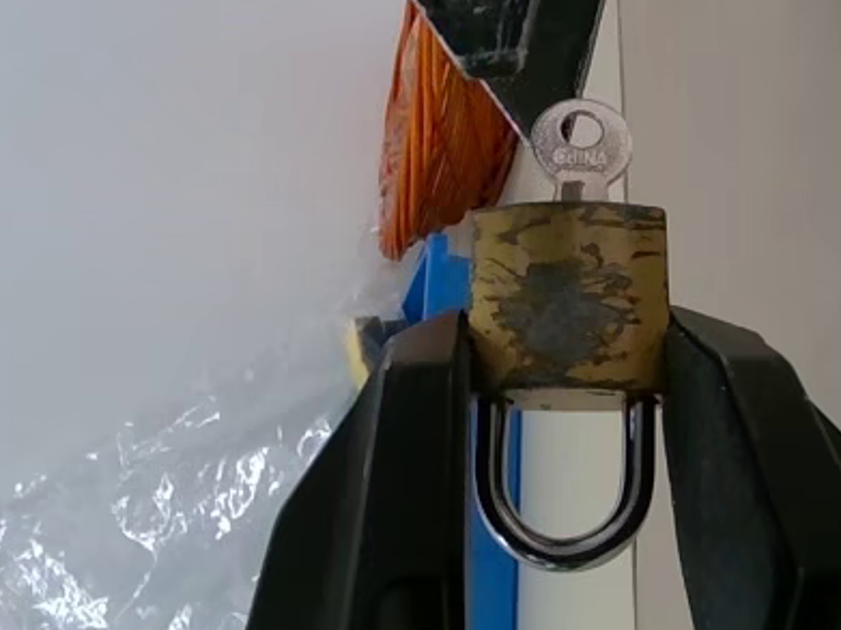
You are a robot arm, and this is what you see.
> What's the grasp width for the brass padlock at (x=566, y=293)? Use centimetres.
roughly 2.1 cm
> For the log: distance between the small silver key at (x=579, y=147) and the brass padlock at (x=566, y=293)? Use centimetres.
About 2.1 cm apart.
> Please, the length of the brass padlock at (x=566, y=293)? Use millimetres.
It measures roughly 56 mm.
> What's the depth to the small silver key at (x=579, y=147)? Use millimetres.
That's 104 mm.
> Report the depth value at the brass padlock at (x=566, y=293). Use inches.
Roughly 3.7 in.
